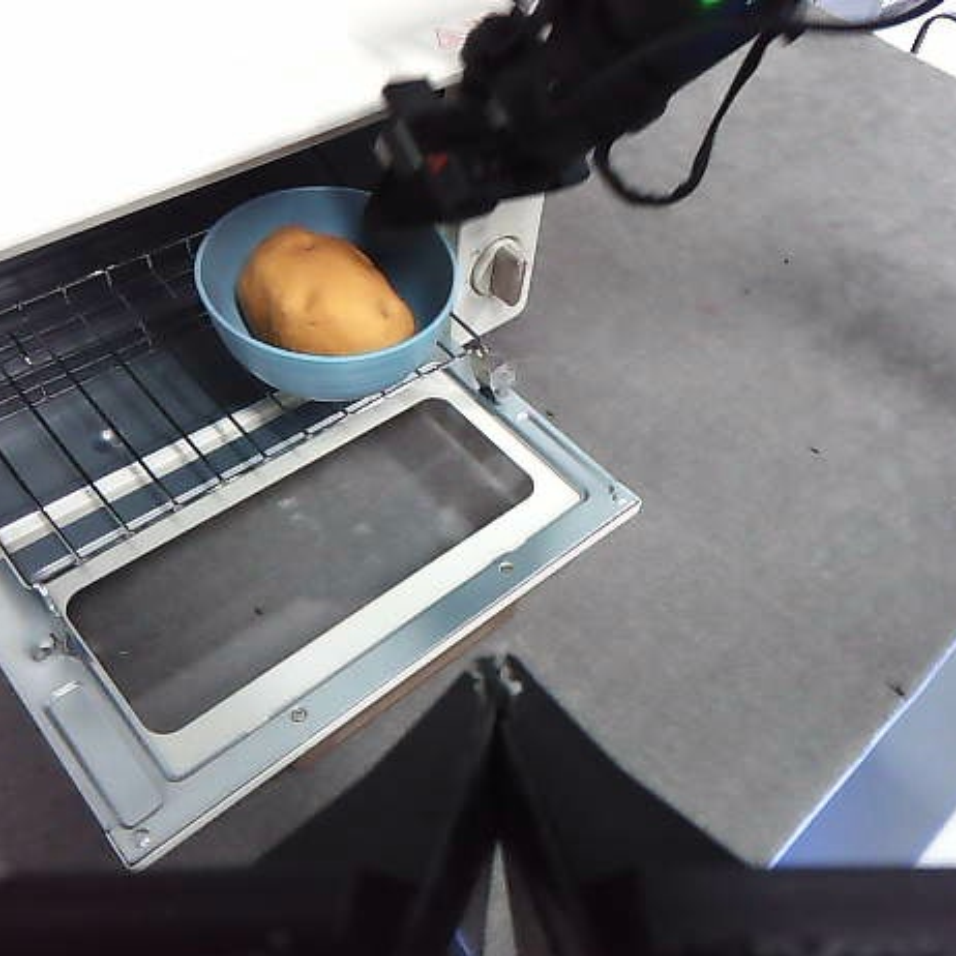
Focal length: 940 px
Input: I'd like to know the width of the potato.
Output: About 84 mm across.
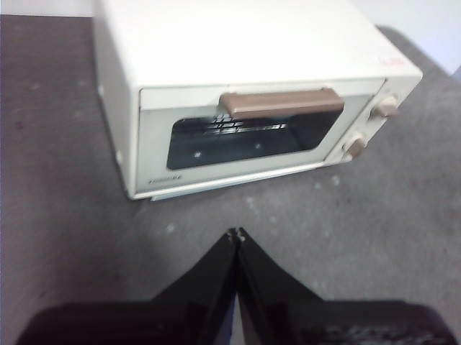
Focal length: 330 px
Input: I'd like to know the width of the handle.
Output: About 23 mm across.
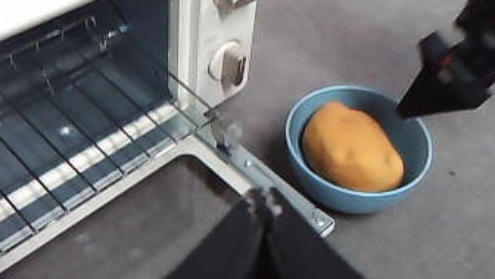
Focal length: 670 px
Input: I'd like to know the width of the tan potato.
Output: About 85 mm across.
